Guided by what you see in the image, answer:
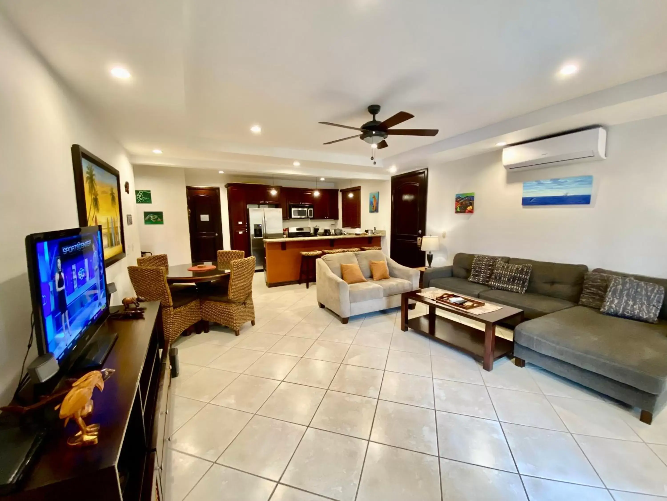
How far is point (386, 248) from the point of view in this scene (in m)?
6.59

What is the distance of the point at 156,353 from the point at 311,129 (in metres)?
3.07

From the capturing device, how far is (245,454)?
1.58 m

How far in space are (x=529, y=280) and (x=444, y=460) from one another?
2.91m

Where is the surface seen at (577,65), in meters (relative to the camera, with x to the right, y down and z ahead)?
(1.99, -1.50, 2.13)

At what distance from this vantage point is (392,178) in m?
6.18

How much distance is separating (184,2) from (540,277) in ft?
14.4

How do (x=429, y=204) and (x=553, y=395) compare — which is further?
(x=429, y=204)

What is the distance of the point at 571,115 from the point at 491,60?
1.42 metres

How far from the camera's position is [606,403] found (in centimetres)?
197

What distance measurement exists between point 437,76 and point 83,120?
3078mm

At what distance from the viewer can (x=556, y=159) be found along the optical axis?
326 cm

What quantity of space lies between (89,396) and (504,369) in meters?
2.92

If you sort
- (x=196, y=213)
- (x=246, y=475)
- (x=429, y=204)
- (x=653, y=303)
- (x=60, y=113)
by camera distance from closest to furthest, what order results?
(x=246, y=475), (x=60, y=113), (x=653, y=303), (x=429, y=204), (x=196, y=213)

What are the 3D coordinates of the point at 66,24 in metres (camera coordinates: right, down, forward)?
(-1.42, -1.20, 1.39)

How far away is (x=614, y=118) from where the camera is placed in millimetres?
2803

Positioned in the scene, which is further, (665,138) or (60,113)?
(665,138)

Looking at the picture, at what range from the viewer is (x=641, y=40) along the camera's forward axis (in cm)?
183

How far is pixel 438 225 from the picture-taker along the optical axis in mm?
5129

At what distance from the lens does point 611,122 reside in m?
2.90

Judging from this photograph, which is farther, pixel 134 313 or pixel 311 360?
pixel 311 360

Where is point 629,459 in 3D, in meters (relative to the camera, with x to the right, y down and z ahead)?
(1.72, 1.21, 1.52)

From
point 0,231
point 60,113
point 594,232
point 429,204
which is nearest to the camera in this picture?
point 0,231
